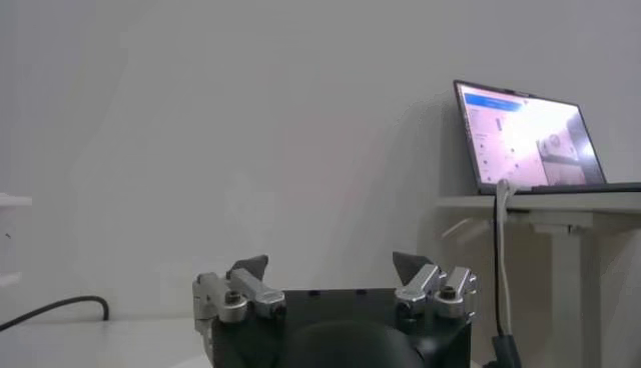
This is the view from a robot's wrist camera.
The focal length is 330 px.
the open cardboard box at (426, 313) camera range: not in the image
laptop visible: yep
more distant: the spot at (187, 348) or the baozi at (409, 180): not found
